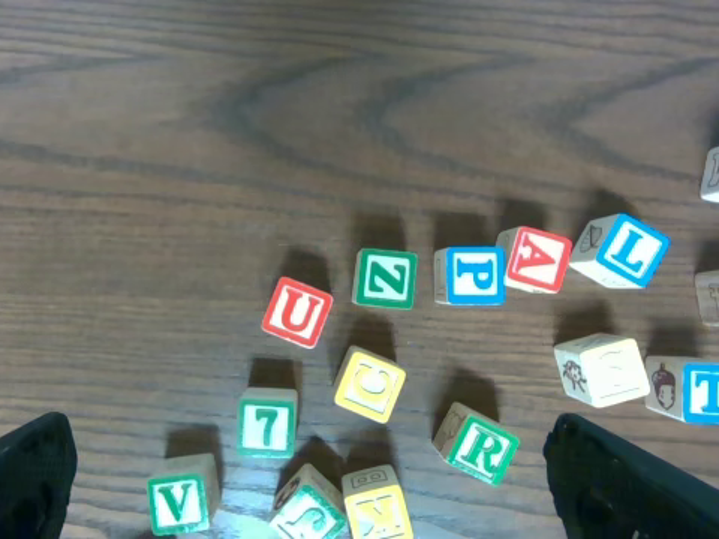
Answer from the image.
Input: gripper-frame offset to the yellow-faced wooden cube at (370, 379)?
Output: 34 mm to the right, then 91 mm down, then 132 mm forward
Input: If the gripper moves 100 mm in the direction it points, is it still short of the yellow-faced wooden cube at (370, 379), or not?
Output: yep
